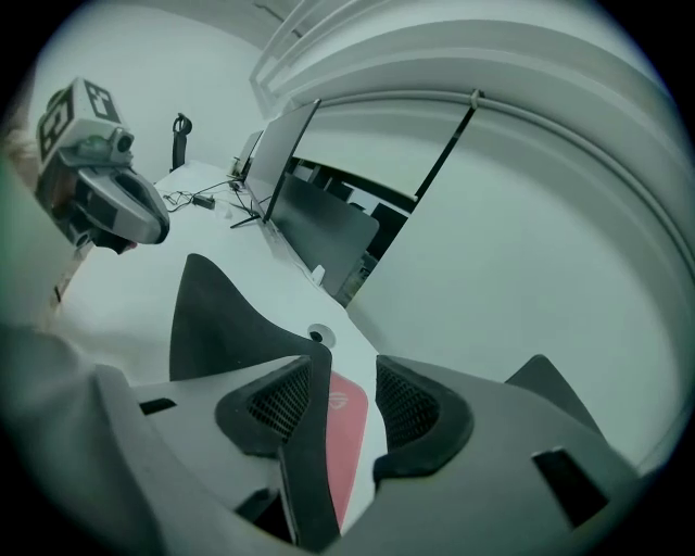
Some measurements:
Operator: What's the length of the vector from the point at (x=446, y=163) to the point at (x=374, y=396)? (Unit: centimetres) Roughly is fine.
Robot: 80
Operator: Tell me if the point at (x=192, y=244) is beyond 70 centimeters from the camera. Answer yes or no.
Robot: no
Operator: how far away is the point at (x=310, y=192) from the camera in this shot
(Unit: centimetres) Roughly is fine.
Robot: 56
Operator: Could you work out the distance between the point at (x=192, y=244) and the point at (x=308, y=180)? (Unit: centimetres) Roughly is fine.
Robot: 106
Operator: Tell which is farther away: the point at (x=261, y=291) or the point at (x=250, y=252).
Robot: point at (x=250, y=252)
Operator: What is the depth value of the point at (x=374, y=396)? (Unit: centimetres) Roughly is fine.
Robot: 27
